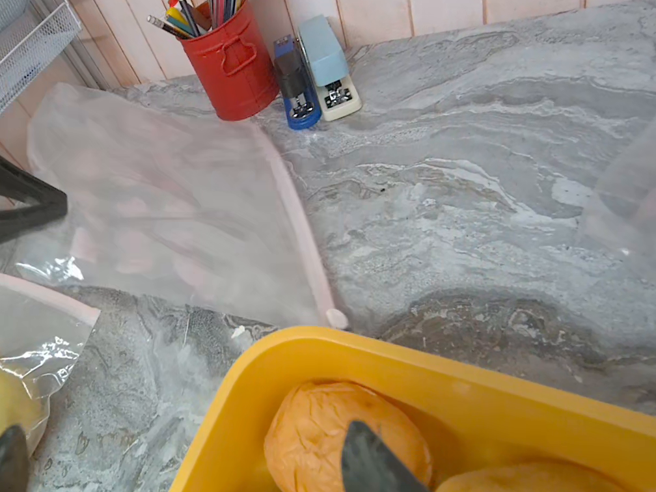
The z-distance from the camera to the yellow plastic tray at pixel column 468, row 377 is 23.6 centimeters.
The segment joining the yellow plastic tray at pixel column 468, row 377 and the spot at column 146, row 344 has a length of 26.6 centimeters.
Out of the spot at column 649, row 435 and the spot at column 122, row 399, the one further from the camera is the spot at column 122, row 399.
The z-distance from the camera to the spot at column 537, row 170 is 38.8 centimeters.
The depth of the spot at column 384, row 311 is 34.8 centimeters.
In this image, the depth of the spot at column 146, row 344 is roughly 37.9 centimeters.
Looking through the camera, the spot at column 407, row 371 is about 25.0 centimeters away.
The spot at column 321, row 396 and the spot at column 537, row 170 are 23.9 centimeters apart.
